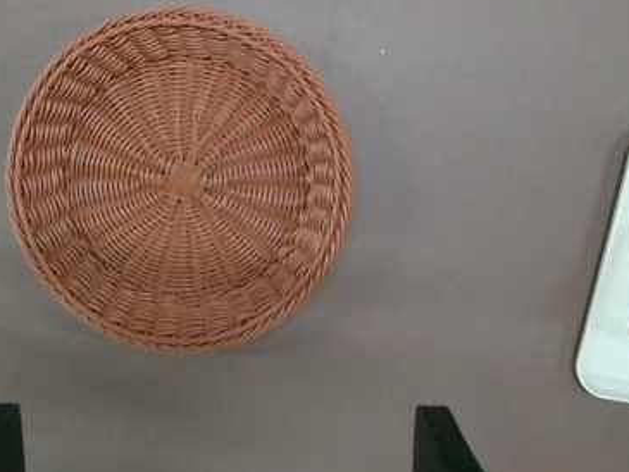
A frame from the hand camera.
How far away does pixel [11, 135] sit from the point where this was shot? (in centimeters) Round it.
Roughly 54 centimeters
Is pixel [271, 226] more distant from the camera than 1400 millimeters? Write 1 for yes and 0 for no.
0
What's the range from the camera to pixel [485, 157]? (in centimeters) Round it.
Roughly 62 centimeters
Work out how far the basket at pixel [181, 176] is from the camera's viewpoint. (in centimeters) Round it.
Roughly 60 centimeters
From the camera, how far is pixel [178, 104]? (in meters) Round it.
Roughly 0.58 meters
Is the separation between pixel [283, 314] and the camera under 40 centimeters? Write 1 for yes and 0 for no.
0
